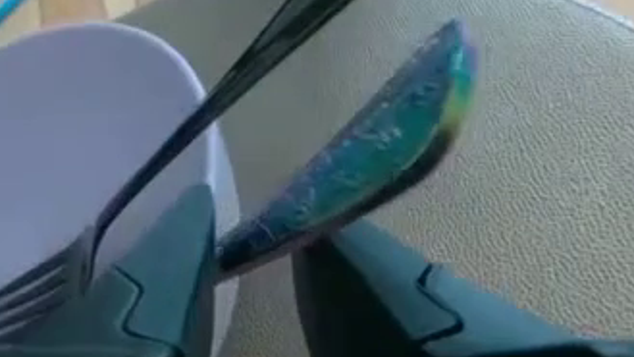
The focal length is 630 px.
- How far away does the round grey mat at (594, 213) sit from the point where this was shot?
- ~19.8 centimeters
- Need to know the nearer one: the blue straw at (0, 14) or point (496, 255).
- Point (496, 255)
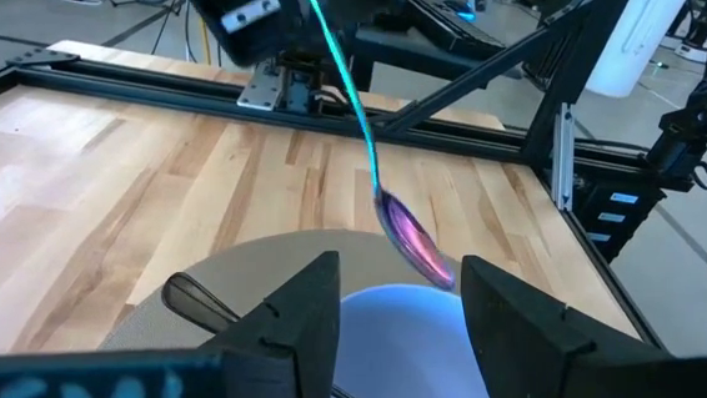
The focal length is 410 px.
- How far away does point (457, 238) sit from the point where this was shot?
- ~45.8 centimeters
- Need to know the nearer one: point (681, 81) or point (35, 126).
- Point (35, 126)
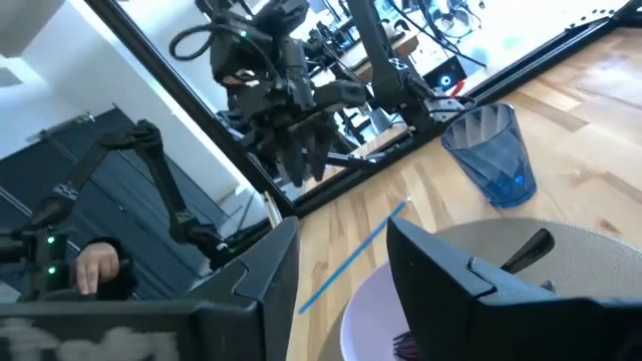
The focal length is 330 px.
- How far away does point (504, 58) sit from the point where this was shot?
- ~70.6 centimeters
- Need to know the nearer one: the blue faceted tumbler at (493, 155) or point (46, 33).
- The blue faceted tumbler at (493, 155)
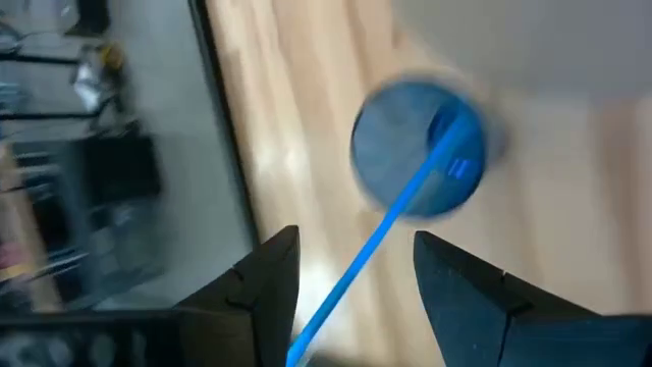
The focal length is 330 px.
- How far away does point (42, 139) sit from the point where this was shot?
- ~254.1 centimeters
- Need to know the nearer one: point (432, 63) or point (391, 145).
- Point (391, 145)
